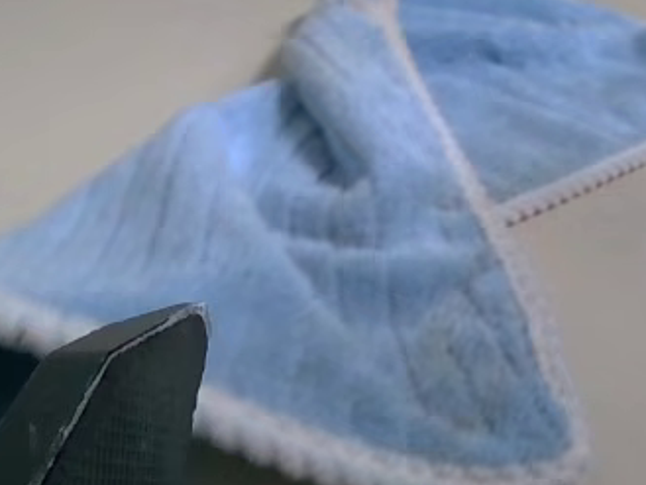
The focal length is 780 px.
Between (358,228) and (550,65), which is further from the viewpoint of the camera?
(550,65)

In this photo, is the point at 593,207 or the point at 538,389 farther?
the point at 593,207

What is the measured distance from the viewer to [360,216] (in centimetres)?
22.4

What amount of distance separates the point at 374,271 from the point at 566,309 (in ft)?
0.172

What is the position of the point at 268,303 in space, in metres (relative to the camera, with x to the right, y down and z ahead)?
(-0.013, 0.015, 0.187)

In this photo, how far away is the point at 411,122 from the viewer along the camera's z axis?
268 mm

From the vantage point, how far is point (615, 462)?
15.7cm

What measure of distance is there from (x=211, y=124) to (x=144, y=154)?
0.085 ft

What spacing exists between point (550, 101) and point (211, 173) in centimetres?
15.7

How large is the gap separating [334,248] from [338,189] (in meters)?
0.034

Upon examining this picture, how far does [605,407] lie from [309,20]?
215 millimetres

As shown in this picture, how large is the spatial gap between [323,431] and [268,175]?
0.111 m

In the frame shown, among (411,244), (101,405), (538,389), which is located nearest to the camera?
(101,405)

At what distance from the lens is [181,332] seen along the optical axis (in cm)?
9.5

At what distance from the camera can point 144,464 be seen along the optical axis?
0.267ft

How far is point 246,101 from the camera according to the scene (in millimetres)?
280

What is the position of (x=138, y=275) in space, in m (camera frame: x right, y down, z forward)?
(-0.044, 0.008, 0.190)

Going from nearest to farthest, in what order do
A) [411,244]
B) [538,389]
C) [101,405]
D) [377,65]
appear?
[101,405] < [538,389] < [411,244] < [377,65]

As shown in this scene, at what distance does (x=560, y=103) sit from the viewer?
31.1cm

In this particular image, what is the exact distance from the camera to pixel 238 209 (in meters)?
0.219

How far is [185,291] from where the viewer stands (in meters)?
0.186

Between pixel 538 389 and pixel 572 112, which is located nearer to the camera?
pixel 538 389

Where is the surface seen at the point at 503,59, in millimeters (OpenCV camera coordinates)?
(83, -84, 352)
